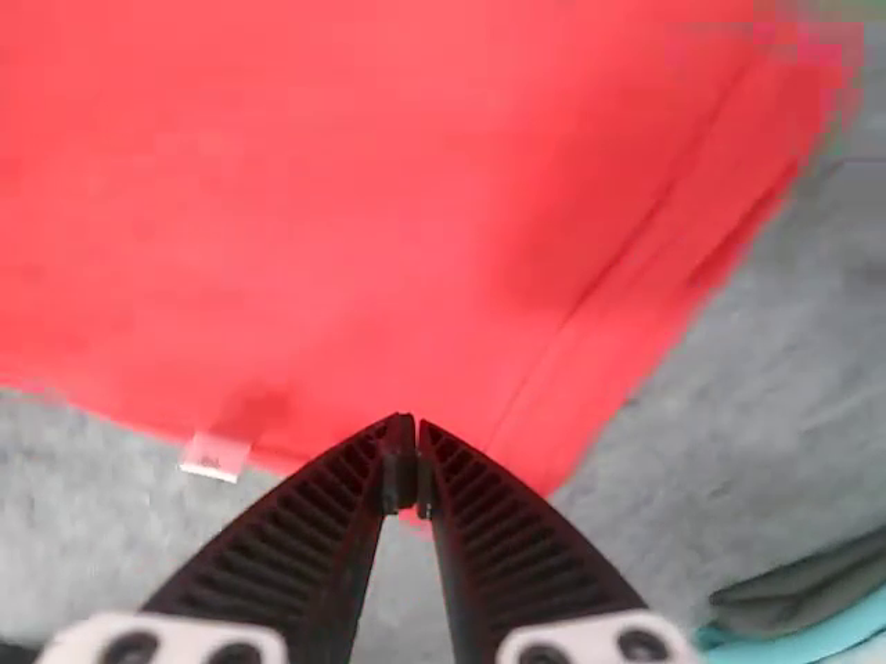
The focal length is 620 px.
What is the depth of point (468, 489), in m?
0.108
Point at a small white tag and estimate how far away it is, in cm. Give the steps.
Location: (212, 457)
Edges: (184, 449), (244, 463)
Size in the image = sqrt((244 - 184)**2 + (463 - 449)**2) = 62 px
True size ~ 1.8 cm
Distance from the camera = focal length * true size / size in the image = 620 * 1.8 / 62 = 18.0 cm
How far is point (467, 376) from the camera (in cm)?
17.1
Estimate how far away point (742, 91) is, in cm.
12.8
